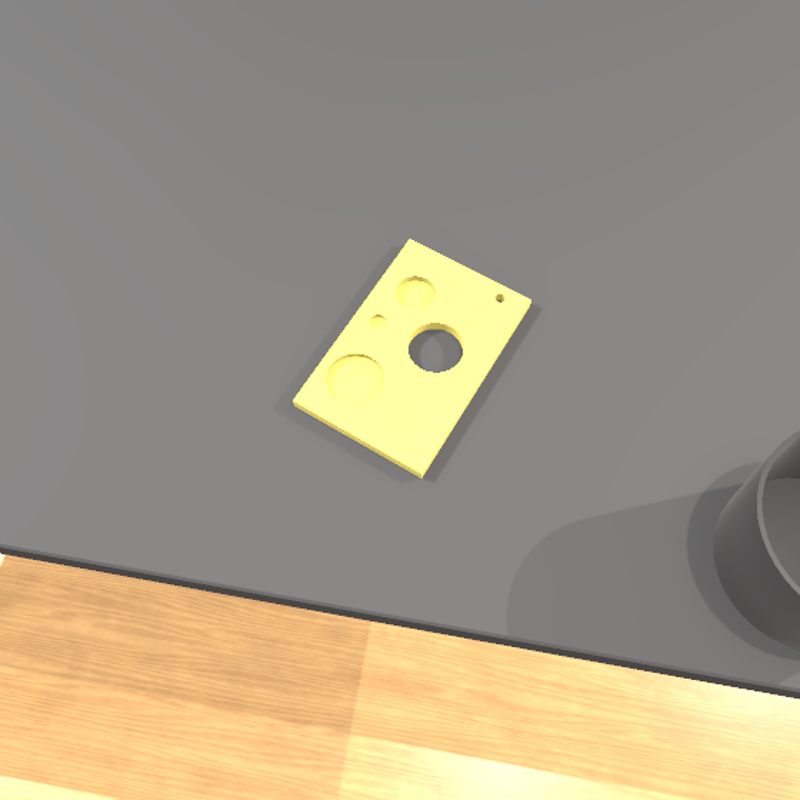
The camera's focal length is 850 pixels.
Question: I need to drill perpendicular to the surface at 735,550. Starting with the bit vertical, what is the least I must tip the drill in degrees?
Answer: ~87 deg

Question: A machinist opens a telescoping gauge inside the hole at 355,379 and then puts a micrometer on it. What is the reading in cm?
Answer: ~4.4 centimeters

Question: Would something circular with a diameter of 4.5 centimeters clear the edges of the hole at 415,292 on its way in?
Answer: No

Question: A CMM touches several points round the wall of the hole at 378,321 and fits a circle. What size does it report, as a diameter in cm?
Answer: ~1.3 centimeters

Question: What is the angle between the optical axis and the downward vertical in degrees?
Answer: ~25 deg

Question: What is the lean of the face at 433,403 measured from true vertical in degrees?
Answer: ~90 deg

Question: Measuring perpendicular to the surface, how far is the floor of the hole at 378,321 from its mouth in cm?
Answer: ~0.5 centimeters

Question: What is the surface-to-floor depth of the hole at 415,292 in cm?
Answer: ~0.7 centimeters

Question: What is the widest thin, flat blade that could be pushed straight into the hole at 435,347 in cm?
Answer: ~4.3 centimeters

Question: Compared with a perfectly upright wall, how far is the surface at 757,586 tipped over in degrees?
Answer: ~3 deg

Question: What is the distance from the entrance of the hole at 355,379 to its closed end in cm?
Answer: ~0.5 centimeters

